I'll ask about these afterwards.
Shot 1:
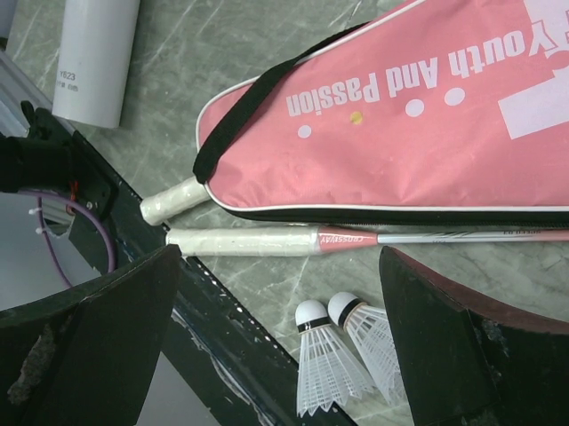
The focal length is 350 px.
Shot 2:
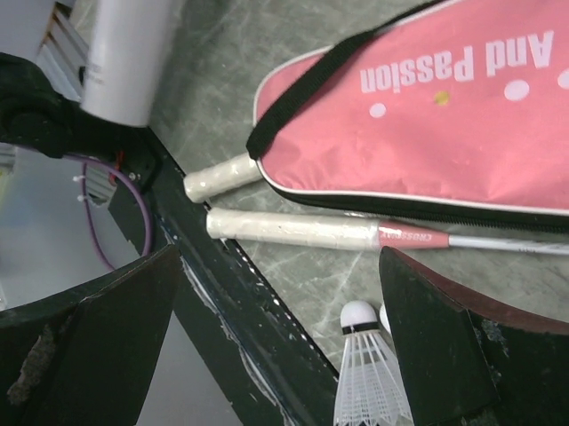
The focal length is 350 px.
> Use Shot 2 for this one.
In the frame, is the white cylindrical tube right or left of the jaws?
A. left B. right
A.
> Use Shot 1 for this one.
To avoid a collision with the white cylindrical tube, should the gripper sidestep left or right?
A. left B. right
B.
